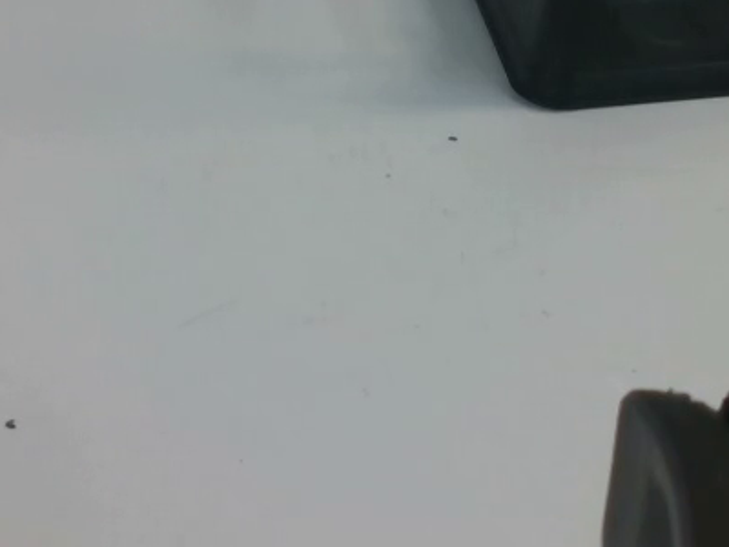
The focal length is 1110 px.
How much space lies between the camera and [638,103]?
410 mm

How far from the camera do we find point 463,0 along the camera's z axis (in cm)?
45.8

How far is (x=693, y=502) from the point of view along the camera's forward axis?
0.298ft

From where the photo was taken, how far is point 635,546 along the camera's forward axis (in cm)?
10.9

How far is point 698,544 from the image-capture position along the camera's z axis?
0.084 meters

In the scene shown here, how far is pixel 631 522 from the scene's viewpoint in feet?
0.363

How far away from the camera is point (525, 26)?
40.4 cm
